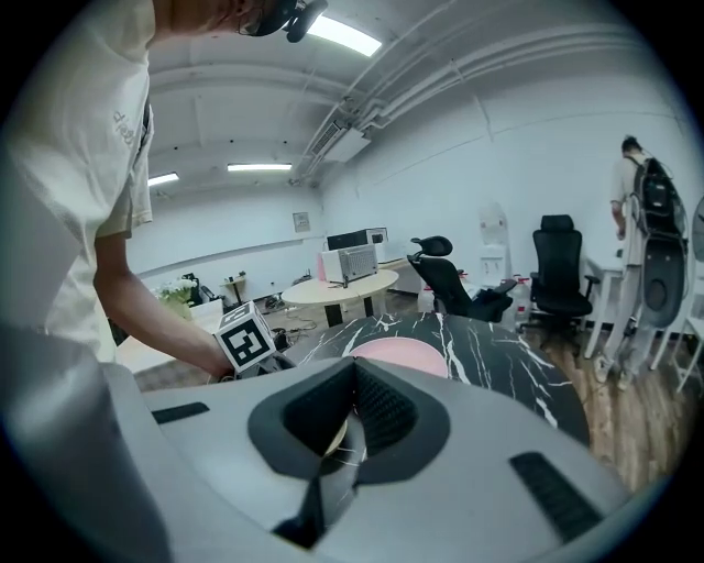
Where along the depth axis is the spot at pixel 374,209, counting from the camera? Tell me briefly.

2.94m, roughly.

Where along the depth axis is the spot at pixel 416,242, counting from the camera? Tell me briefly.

1.09m, roughly.

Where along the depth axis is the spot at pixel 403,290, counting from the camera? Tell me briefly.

2.92m, roughly.

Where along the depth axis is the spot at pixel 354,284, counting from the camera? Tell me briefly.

1.22m, roughly.

